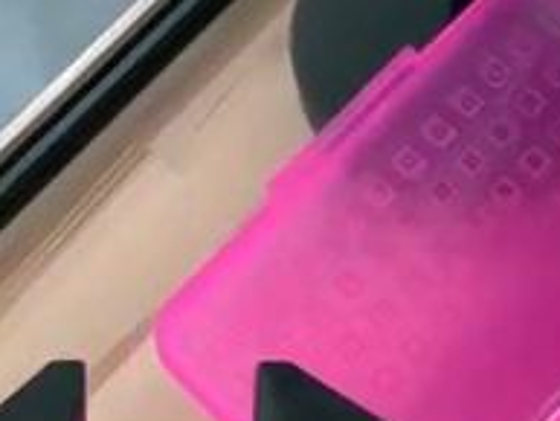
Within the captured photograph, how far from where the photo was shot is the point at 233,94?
0.457 metres

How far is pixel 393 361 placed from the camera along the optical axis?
0.362m

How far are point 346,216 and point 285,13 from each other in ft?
0.479

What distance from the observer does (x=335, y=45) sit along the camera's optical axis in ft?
1.413

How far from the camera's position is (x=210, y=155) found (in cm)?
44.3

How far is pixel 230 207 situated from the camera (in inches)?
16.89

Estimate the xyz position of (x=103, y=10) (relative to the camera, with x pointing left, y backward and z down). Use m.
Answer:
(0.325, -1.697, -0.365)

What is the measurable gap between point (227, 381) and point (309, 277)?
5.2 centimetres

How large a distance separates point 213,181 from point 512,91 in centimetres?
13.2

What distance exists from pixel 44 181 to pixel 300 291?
15.4cm

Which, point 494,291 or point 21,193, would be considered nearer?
point 494,291

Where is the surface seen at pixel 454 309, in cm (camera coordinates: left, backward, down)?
(-6.3, -37.0, 3.7)

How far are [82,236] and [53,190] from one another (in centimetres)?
3.1

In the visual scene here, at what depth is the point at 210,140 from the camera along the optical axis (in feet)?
1.464

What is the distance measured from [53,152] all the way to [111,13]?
4.265 feet

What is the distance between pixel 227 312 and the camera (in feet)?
1.119

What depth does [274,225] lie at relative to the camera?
34.4cm

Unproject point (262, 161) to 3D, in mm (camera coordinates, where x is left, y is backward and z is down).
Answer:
(10, -437, -22)

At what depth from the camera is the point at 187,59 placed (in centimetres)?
46.9
